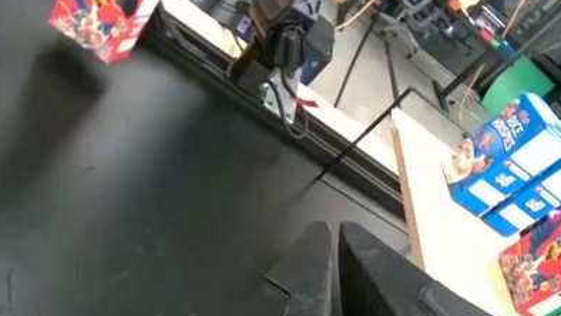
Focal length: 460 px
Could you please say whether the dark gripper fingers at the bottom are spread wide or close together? Close together.
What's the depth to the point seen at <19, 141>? 39.4 cm
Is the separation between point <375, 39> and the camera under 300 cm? No
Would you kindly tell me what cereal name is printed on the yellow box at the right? That box is actually blue rather than yellow, and it says Rice Krispies.
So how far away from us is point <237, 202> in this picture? 51.1 cm
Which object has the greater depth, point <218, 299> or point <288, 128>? Point <288, 128>
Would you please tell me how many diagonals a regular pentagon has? A regular pentagon has five diagonals.
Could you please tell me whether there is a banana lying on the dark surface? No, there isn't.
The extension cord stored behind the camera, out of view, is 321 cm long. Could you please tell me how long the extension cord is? It is 321 cm long.
